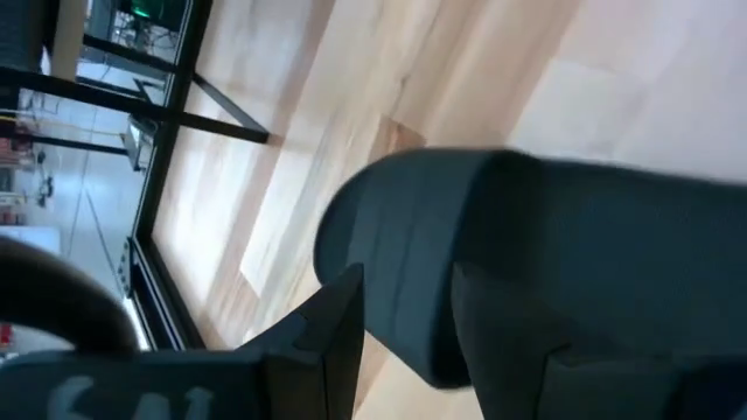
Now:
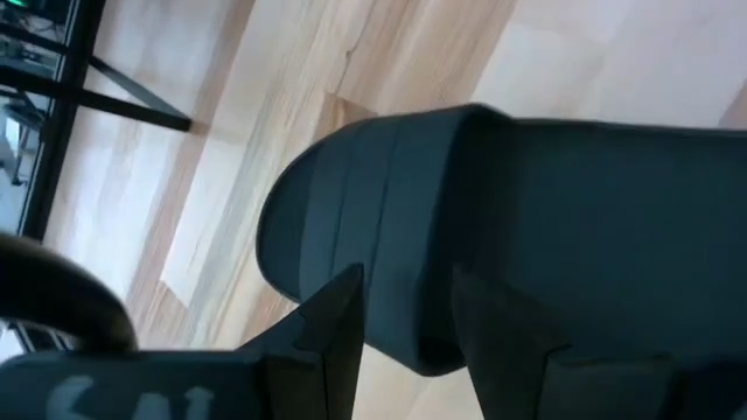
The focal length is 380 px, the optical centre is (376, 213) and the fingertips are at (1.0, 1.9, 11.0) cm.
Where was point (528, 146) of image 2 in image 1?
[552, 185]
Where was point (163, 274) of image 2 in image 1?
[242, 266]
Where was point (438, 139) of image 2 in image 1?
[463, 175]
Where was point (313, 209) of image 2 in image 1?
[357, 228]
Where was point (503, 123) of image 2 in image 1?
[530, 163]
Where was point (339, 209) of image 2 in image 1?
[378, 231]
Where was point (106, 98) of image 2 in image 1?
[202, 118]
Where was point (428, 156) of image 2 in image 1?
[452, 194]
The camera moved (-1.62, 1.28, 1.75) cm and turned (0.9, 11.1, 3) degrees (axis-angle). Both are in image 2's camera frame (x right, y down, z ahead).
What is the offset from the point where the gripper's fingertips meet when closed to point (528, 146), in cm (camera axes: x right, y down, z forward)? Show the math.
Match in image 1: (552, 185)
Lens distortion: small
Corrected for the turn = (552, 185) rotated by (-0.9, -11.1, -3) degrees = (467, 186)
Parallax in x = 467 - 528 = -61 px
Pixels from centre = 467 - 376 = 91 px
Depth = (focal length * move right - pixels from centre * move ahead) / parallax = (380 * (-1.62) - 91 * 1.75) / (-61) = (-615.6 - 159.25) / (-61) = -774.85 / (-61) = 12.7 cm
Right of the camera = (x - centre x) * depth / focal length = (528 - 376) * 12.7 / 380 = 5.1 cm
Down from the camera = (y - centre y) * depth / focal length = (146 - 213) * 12.7 / 380 = -2.2 cm
Offset = (right, down, depth) - fingertips = (5.1, -2.2, 12.7) - (1.0, 1.9, 11.0) = (4.1, -4.1, 1.7) cm
Between the fingers? no
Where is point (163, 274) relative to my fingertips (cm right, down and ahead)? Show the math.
Match in image 1: (242, 266)
Lens distortion: small, but there's too little parallax to triangulate reliably
Depth: about 29.9 cm
Right of the camera: about -16.9 cm
Down from the camera: about 4.9 cm
Offset = (right, down, depth) - fingertips = (-16.9, 4.9, 29.9) - (1.0, 1.9, 11.0) = (-17.9, 3.0, 18.9) cm
Between the fingers? no
